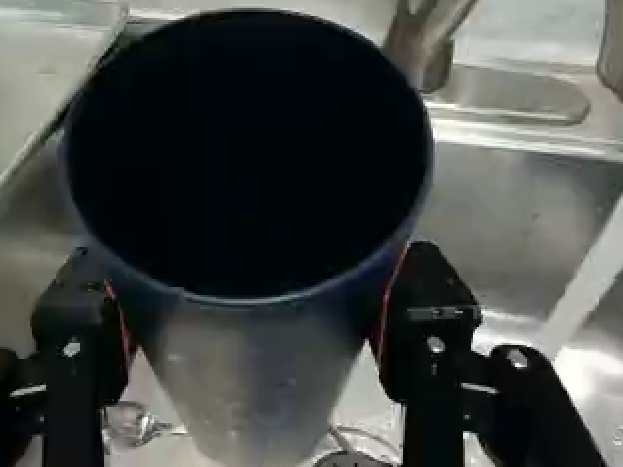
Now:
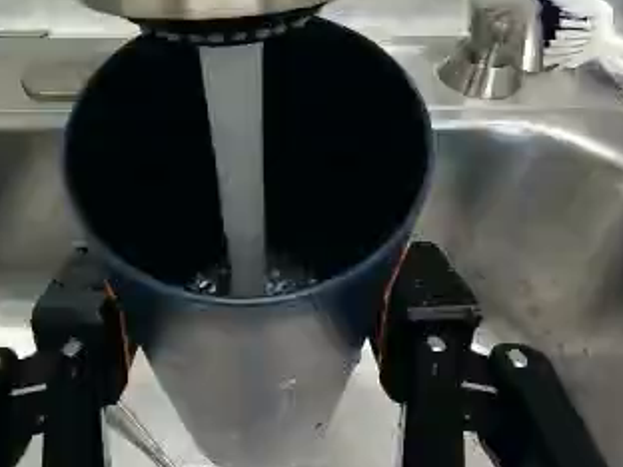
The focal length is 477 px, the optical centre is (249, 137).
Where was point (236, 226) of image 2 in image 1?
[608, 263]
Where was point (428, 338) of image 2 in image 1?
on the gripper
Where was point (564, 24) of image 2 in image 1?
out of view
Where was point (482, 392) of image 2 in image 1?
on the gripper
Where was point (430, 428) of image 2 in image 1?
on the gripper
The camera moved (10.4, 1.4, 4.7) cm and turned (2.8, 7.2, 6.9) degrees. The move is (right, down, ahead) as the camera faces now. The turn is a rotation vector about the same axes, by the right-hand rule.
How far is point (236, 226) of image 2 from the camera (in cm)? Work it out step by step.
In image 1: (608, 263)
Lens distortion: small
With the camera's turn undone = (608, 263) rotated by (-2.8, -7.2, -6.9) degrees = (538, 239)
Parallax in x = 538 - 236 = 302 px
Pixels from centre = 538 - 249 = 289 px
Depth = (focal length * move right - pixels from centre * move ahead) / parallax = (477 * 10.4 - 289 * 4.7) / 302 = (4960.8 - 1358.3) / 302 = 3602.5 / 302 = 11.9 cm
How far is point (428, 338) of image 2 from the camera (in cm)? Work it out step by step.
In image 1: it moves with the camera, so can't triangulate
Depth by eye ≈ 12.4 cm
